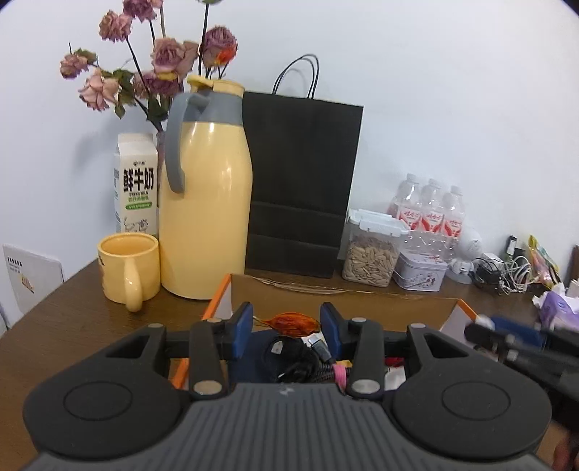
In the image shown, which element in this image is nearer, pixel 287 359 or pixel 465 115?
pixel 287 359

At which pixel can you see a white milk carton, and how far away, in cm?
(136,181), 40.5 cm

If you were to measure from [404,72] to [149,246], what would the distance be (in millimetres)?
630

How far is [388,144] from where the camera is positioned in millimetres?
547

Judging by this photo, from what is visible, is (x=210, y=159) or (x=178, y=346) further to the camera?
(x=210, y=159)

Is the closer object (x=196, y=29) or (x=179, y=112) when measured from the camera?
(x=179, y=112)

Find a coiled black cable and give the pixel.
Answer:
[293, 359]

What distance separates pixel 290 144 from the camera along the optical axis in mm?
455

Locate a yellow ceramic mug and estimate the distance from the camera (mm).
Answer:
(129, 268), 294 mm

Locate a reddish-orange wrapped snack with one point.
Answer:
[290,323]

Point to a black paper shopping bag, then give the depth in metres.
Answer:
(300,181), 0.471 metres

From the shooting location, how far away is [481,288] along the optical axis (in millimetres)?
552

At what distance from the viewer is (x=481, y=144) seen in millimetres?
532

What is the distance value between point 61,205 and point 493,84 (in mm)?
1269

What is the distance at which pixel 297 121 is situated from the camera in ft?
1.45

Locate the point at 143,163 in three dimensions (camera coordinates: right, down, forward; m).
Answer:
(-0.248, -0.135, 0.403)

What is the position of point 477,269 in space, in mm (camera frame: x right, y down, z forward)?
(505, 73, 589)

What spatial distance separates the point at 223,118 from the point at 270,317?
0.27 m

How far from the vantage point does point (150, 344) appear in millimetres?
81

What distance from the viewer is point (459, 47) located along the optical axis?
448mm

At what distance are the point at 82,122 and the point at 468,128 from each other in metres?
1.01

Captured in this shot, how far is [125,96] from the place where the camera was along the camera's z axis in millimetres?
363
